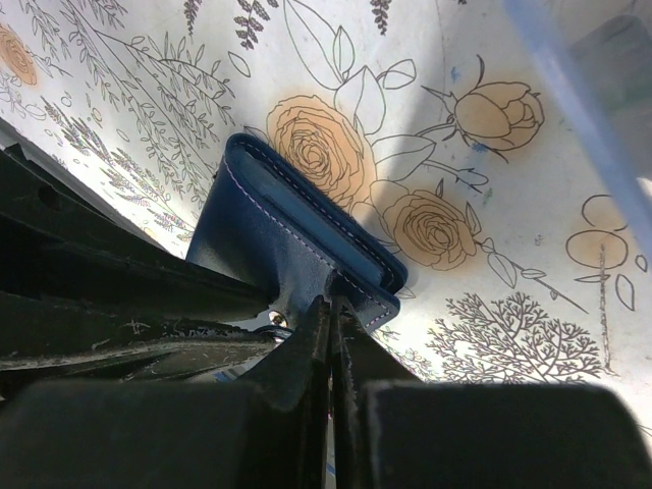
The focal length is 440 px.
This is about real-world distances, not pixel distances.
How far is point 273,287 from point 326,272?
0.029 metres

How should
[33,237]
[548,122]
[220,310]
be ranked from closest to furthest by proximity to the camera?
[548,122]
[33,237]
[220,310]

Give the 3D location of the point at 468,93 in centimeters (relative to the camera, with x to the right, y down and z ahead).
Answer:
(3.2, -3.4, 9.8)

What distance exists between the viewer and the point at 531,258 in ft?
0.369

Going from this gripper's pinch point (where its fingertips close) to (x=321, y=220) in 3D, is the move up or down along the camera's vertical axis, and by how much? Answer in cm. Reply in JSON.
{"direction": "up", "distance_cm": 2.8}

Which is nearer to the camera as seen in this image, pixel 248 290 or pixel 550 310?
pixel 550 310

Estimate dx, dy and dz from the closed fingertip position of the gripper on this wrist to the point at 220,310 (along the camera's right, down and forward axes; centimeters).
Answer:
(-4.0, 0.4, 1.1)

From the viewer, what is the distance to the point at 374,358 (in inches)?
3.59

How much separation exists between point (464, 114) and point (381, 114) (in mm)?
22

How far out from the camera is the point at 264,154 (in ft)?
0.470

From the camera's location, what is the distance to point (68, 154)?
24.0 cm

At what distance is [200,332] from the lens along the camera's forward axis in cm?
13.9

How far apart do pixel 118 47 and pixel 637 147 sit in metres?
0.166

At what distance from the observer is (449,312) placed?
141mm

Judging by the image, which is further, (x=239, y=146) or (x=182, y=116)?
(x=182, y=116)

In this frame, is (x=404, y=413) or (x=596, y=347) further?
(x=596, y=347)

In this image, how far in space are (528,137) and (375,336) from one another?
99 mm

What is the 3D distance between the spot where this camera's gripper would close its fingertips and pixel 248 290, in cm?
3.3

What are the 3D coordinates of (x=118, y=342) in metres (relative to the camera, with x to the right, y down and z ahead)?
(-0.056, 0.026, 0.118)

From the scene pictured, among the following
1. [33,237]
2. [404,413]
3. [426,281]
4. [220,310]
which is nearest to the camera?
[404,413]

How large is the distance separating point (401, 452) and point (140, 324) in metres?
0.112

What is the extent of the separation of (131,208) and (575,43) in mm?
214

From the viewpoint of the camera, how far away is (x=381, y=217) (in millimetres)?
135

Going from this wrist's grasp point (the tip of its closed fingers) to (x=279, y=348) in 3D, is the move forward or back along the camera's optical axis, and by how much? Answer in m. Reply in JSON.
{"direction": "back", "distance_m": 0.052}

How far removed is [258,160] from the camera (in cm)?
14.3

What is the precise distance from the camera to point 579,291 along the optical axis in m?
0.110

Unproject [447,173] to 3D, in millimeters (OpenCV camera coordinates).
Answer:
(31, -18, 113)
